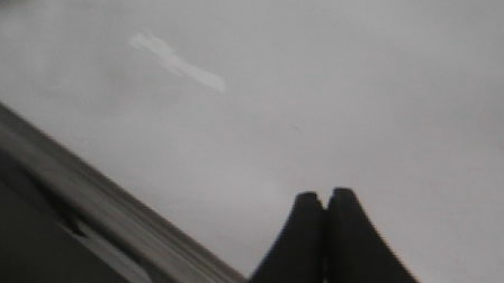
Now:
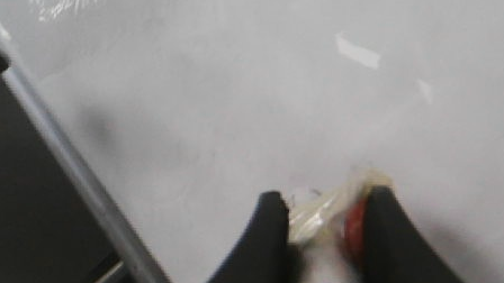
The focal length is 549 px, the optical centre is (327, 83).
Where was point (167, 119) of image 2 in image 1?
out of view
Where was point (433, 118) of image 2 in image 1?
out of view
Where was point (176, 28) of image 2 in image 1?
out of view
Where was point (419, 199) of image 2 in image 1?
out of view
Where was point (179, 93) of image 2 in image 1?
out of view
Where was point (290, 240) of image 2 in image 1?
on the gripper
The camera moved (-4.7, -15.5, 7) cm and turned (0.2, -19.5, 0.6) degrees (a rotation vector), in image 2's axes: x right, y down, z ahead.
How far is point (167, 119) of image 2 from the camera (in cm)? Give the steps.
Same point in image 1: out of view, so can't triangulate
Estimated depth ≈ 33.7 cm
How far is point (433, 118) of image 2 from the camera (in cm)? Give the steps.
Same point in image 1: out of view, so can't triangulate
Estimated depth ≈ 21.7 cm
